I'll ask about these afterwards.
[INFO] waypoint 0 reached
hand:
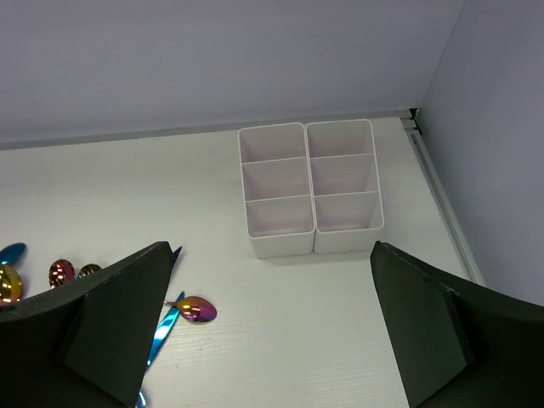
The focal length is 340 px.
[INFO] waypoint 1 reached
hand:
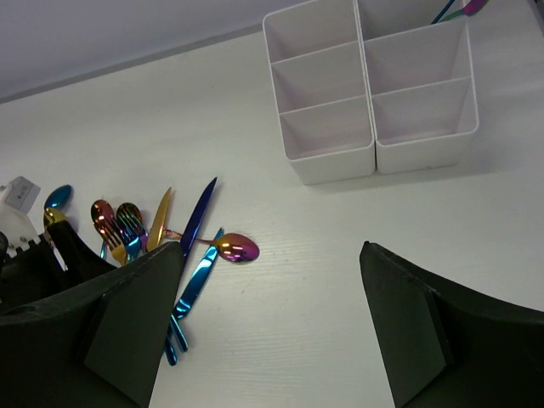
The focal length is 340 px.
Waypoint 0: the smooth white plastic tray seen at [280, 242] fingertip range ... 32.8 centimetres
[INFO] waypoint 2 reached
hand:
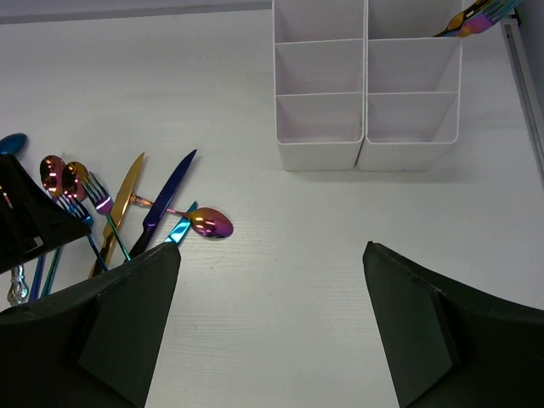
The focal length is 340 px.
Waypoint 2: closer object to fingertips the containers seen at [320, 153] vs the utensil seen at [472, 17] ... The containers
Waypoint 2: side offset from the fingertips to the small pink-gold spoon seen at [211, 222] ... 7.0 centimetres left
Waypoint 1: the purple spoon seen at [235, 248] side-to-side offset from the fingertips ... 4.1 centimetres left
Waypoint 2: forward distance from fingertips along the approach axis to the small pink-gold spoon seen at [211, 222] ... 16.3 centimetres
